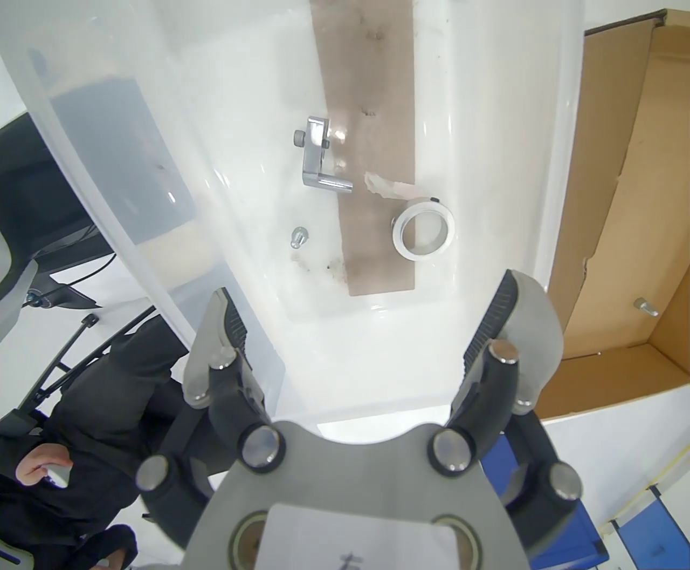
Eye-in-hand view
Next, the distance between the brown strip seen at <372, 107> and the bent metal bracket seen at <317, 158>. ~1.9 inches
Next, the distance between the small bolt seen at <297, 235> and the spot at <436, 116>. ~5.1 inches
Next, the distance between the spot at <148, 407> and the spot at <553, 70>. ~44.4 inches
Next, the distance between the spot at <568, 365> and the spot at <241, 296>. ~14.4 inches
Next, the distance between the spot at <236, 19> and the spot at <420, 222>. ~6.8 inches
